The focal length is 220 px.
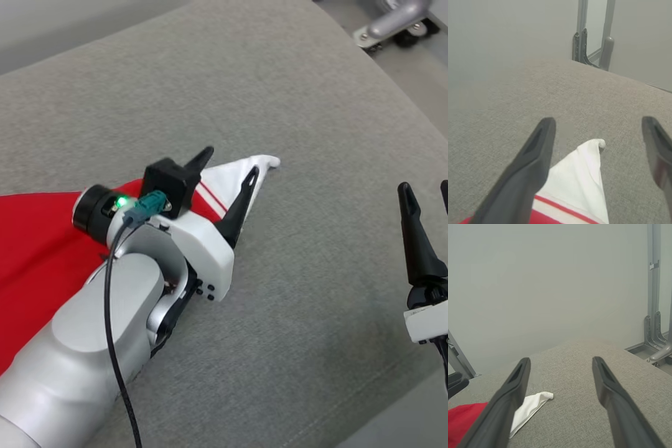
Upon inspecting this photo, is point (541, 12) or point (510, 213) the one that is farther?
point (541, 12)

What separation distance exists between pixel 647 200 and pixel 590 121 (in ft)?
0.42

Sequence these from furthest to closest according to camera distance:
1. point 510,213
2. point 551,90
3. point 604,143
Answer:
1. point 551,90
2. point 604,143
3. point 510,213

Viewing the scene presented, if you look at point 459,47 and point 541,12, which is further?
point 541,12

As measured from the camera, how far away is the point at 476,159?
24.2 cm

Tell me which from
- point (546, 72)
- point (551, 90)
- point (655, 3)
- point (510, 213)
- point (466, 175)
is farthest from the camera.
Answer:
point (655, 3)

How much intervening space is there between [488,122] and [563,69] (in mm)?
190

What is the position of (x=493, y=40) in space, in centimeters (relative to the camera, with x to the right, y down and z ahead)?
(-19.0, -21.2, 68.2)

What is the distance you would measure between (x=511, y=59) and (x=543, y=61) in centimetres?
34.0

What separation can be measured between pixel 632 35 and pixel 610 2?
0.506 feet

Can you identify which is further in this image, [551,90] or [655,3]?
[655,3]

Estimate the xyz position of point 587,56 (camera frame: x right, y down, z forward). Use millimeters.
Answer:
(138, -283, 1102)

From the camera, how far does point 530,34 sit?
77.9 cm

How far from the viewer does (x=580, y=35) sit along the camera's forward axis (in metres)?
0.99

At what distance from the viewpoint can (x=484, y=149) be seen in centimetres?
25.3

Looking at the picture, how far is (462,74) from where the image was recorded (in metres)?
0.66

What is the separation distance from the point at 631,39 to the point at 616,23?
0.09 m

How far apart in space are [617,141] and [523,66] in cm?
24.7

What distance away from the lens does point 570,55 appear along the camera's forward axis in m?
1.01

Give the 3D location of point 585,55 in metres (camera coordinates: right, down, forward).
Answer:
(0.125, -0.282, 1.085)

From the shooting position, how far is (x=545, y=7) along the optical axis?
30.36 inches

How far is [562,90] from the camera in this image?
35.9 centimetres

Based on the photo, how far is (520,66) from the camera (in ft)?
1.40
